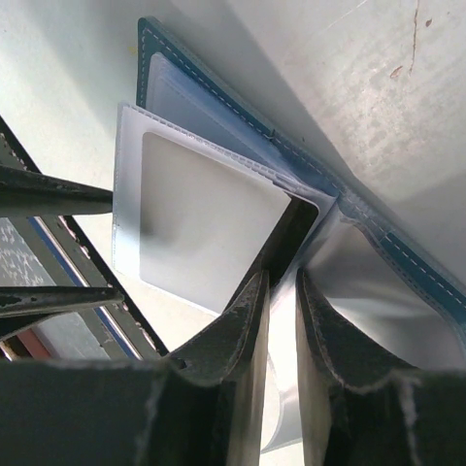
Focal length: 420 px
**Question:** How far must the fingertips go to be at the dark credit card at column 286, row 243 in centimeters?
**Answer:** ~2.3 centimetres

